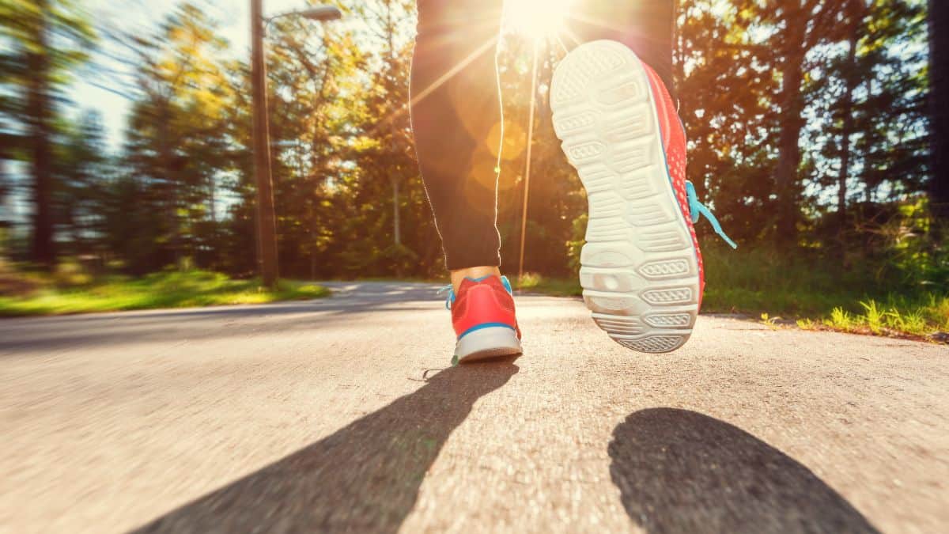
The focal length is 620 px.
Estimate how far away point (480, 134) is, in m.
0.606
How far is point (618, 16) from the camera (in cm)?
58.0
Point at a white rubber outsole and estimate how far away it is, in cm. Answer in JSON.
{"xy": [625, 201], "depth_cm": 51.2}
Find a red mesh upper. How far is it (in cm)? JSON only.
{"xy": [674, 159], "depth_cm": 52.0}
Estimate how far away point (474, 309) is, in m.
0.555
